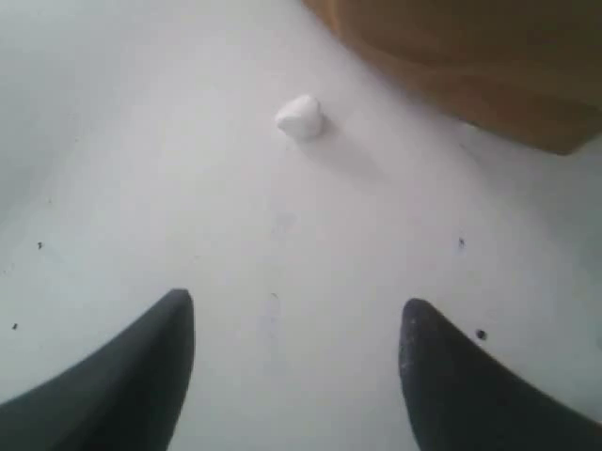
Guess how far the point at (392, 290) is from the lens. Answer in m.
0.23 m.
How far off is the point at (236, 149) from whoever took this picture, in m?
0.26 m from the camera.
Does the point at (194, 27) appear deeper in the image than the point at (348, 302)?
yes
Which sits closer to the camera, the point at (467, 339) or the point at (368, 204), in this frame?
The point at (467, 339), I think.
